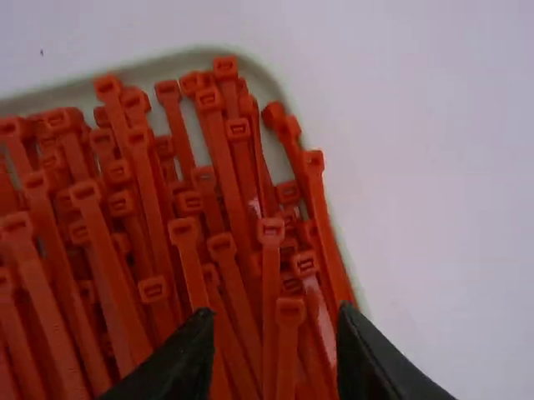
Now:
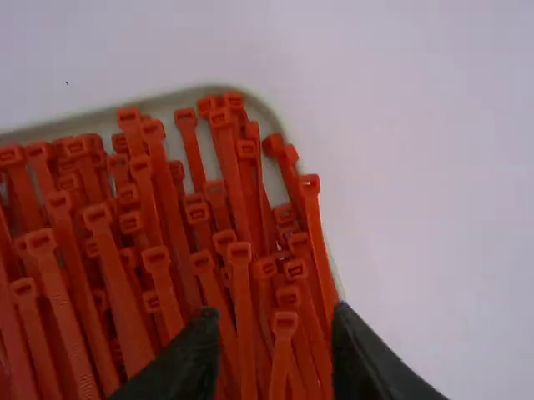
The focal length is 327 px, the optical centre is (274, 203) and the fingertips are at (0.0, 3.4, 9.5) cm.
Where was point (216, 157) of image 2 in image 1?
[204, 141]
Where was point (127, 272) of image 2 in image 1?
[120, 260]
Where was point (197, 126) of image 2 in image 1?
[182, 102]
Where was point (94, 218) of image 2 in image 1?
[82, 196]
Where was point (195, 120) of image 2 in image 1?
[180, 95]
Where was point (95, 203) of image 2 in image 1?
[83, 180]
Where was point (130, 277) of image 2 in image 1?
[123, 265]
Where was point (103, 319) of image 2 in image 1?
[91, 313]
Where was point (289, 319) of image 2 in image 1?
[294, 307]
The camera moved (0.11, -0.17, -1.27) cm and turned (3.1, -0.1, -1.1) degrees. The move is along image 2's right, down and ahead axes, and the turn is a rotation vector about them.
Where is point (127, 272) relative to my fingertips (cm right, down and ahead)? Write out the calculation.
Match in image 1: (120, 260)
Lens distortion: small
Corrected for the turn = (120, 260) rotated by (-3.1, 0.1, 1.1) degrees = (118, 275)
Parallax in x = 118 − 127 = -9 px, too small to triangulate
Depth by eye ≈ 12.0 cm
Right of the camera = (x − centre x) × depth / focal length = (127 − 274) × 12.0 / 327 = -5.4 cm
Down from the camera = (y − centre y) × depth / focal length = (272 − 203) × 12.0 / 327 = 2.5 cm
Offset = (right, down, depth) − fingertips = (-5.4, 2.5, 12.0) − (0.0, 3.4, 9.5) = (-5.4, -0.9, 2.5) cm
Between the fingers? no
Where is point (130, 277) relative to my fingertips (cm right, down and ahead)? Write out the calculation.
Match in image 1: (123, 265)
Lens distortion: small
Corrected for the turn = (123, 265) rotated by (-3.1, 0.1, 1.1) degrees = (121, 281)
Parallax in x = 121 − 130 = -9 px, too small to triangulate
Depth by eye ≈ 12.0 cm
Right of the camera = (x − centre x) × depth / focal length = (130 − 274) × 12.0 / 327 = -5.3 cm
Down from the camera = (y − centre y) × depth / focal length = (277 − 203) × 12.0 / 327 = 2.7 cm
Offset = (right, down, depth) − fingertips = (-5.3, 2.7, 12.0) − (0.0, 3.4, 9.5) = (-5.3, -0.7, 2.5) cm
Between the fingers? no
